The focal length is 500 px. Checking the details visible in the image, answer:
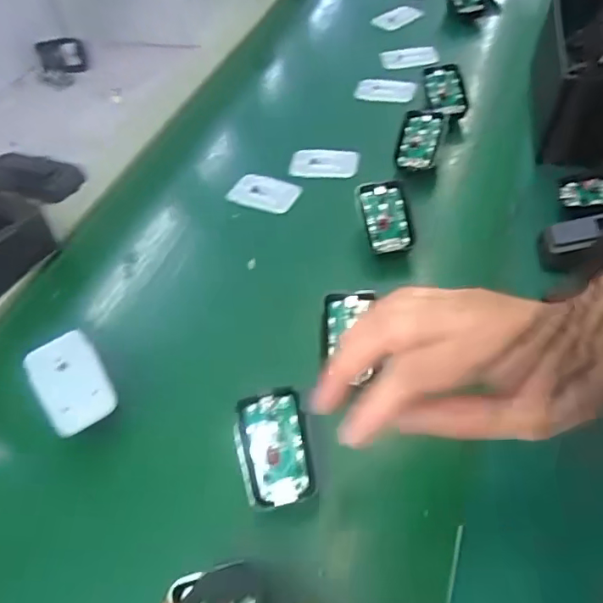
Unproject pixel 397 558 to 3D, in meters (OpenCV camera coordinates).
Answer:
(0.056, 0.151, 0.295)

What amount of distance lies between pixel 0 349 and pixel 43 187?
19.1cm

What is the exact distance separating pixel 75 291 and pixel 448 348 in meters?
0.383

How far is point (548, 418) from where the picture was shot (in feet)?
0.695

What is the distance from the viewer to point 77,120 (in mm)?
631

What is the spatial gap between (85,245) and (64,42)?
364 millimetres

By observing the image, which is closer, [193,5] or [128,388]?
[128,388]

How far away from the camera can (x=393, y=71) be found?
25.35 inches

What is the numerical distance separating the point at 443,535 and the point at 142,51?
0.720m

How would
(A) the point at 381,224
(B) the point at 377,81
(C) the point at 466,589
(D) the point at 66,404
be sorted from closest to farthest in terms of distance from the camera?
(C) the point at 466,589
(D) the point at 66,404
(A) the point at 381,224
(B) the point at 377,81

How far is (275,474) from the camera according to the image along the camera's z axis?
31.1cm

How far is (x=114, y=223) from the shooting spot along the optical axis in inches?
21.05

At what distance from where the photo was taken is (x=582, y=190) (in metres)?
0.427

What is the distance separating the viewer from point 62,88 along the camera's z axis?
2.265 feet

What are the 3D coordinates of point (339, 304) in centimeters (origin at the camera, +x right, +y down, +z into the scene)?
(2.8, 0.2, 37.0)

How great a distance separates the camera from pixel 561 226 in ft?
1.321

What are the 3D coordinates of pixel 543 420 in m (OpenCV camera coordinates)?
(0.103, 0.050, 0.212)

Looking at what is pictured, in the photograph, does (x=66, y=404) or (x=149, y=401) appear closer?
(x=66, y=404)

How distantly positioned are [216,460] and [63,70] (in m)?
0.593

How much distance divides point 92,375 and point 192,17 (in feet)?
1.851

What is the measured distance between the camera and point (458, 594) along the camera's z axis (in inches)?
11.10

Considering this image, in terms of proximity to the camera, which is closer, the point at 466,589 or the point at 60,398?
the point at 466,589

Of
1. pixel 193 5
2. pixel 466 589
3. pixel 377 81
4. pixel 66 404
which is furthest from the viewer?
pixel 193 5
